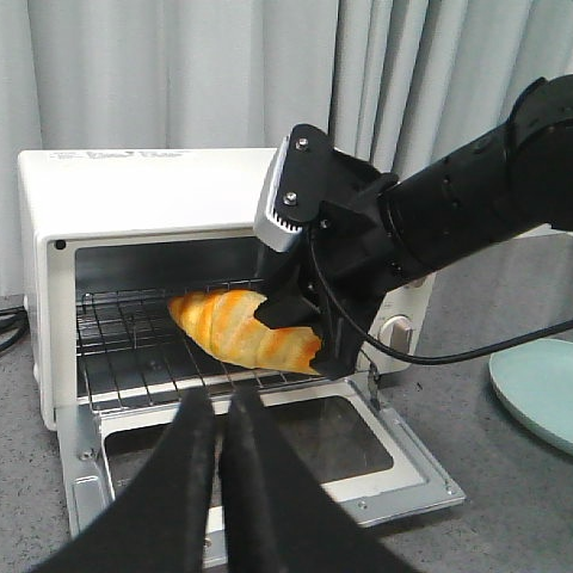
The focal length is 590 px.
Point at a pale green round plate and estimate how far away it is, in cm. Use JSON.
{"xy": [547, 381], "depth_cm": 64.5}
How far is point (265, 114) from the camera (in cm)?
77.9
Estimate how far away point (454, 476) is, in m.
0.515
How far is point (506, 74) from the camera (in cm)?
90.1
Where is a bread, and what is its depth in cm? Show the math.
Position in the image: (217, 319)
Opposite edges: (240, 364), (248, 290)
Span in pixels = sqrt((248 - 240)^2 + (364 - 290)^2) = 74 px
Physical span ≈ 6.3 cm
Distance from the camera = focal length * physical span / span in pixels = 590 * 6.3 / 74 = 50.2 cm
